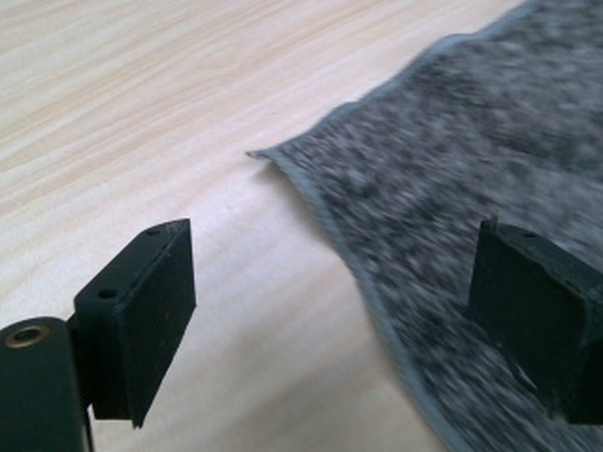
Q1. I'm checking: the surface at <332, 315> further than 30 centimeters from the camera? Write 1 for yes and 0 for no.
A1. 0

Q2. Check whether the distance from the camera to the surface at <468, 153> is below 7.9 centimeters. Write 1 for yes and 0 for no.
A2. 0

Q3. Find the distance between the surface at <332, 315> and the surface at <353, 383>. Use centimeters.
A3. 2.1

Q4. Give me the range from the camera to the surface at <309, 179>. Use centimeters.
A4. 14.8

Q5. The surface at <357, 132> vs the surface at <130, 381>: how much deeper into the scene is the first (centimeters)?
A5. 8.9

